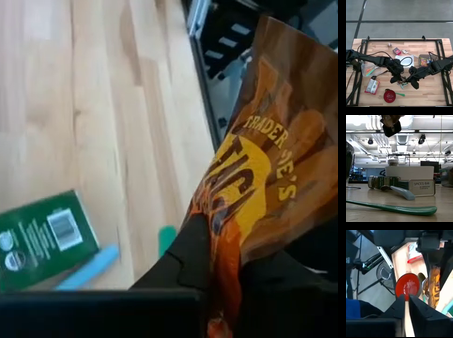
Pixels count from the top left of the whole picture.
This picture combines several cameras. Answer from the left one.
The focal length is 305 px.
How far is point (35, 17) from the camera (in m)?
0.324
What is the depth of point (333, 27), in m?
1.547
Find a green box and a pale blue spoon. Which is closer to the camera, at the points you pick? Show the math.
Green box: pixel (29, 238), depth ≈ 22.5 cm
Pale blue spoon: pixel (87, 268), depth ≈ 25.6 cm
Depths: 22.5 < 25.6
Answer: green box
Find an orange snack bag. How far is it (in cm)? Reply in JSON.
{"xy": [302, 161], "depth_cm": 7.2}
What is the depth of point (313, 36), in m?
1.627
